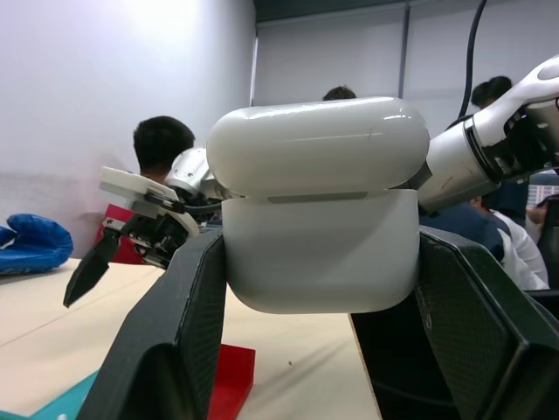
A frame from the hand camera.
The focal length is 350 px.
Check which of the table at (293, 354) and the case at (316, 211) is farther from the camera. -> the table
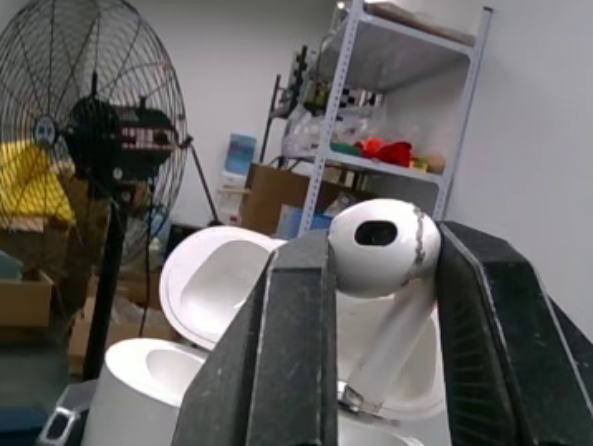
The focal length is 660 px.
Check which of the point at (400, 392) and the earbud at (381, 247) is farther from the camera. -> the point at (400, 392)
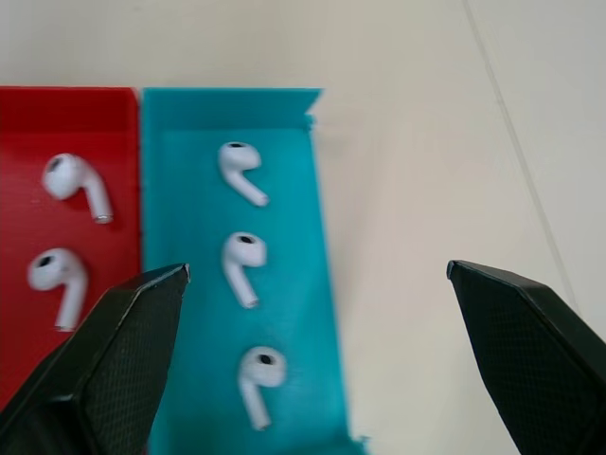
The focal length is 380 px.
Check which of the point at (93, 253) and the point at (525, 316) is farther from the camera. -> the point at (93, 253)
